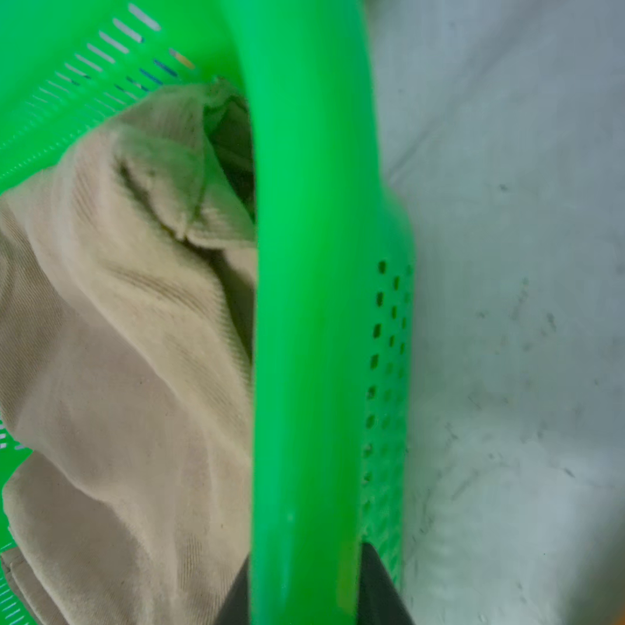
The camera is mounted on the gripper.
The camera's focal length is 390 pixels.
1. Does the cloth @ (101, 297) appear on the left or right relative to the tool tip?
Left
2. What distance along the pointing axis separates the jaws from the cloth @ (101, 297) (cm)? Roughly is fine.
7 centimetres
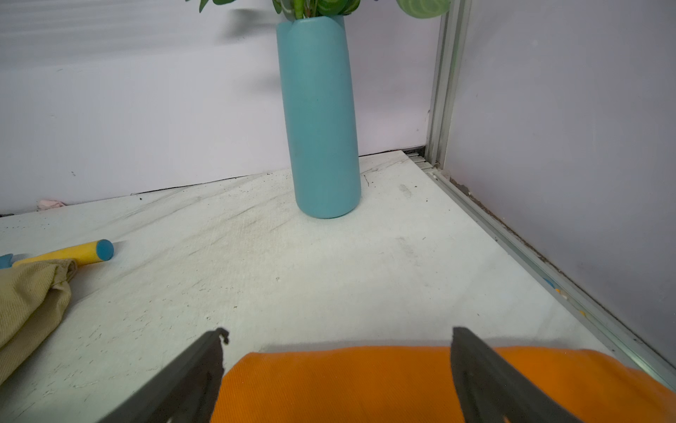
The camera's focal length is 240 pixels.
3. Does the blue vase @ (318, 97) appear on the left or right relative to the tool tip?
Left
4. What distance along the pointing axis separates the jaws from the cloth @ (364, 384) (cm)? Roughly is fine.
3 centimetres
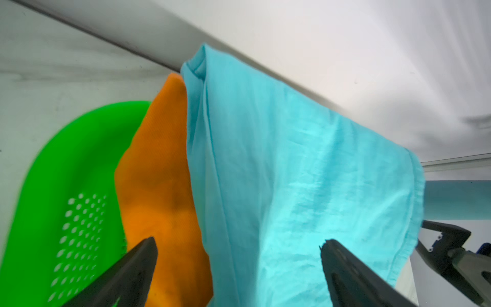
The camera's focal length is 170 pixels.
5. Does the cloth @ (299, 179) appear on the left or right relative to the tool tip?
Right
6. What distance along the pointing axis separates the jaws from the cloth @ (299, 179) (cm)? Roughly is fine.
6 centimetres
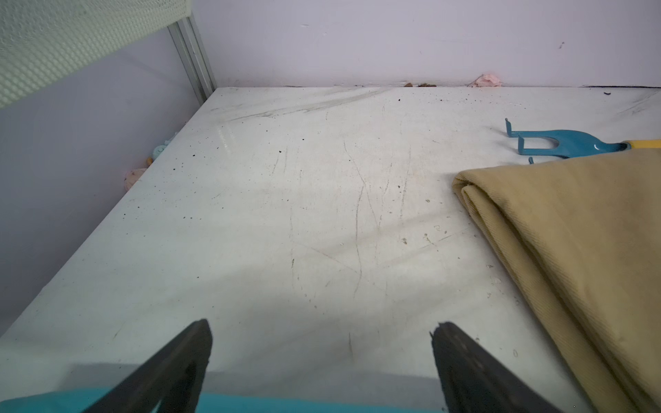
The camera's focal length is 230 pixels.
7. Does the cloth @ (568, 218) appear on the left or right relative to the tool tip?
Right
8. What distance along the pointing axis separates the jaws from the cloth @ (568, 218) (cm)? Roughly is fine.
9 centimetres
